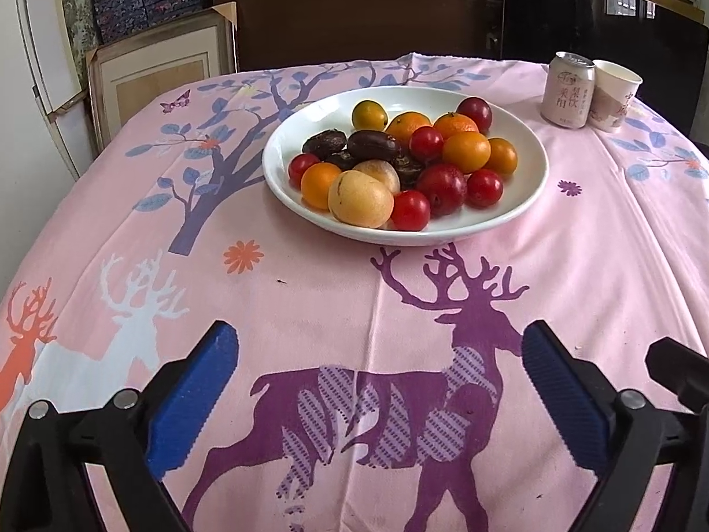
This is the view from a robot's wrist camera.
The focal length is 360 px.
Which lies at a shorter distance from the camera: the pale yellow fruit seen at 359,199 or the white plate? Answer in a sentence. I'd say the pale yellow fruit.
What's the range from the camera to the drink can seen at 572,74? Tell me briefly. Depth: 14.0 inches.
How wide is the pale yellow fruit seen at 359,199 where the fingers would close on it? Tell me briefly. 1.7 inches, roughly.
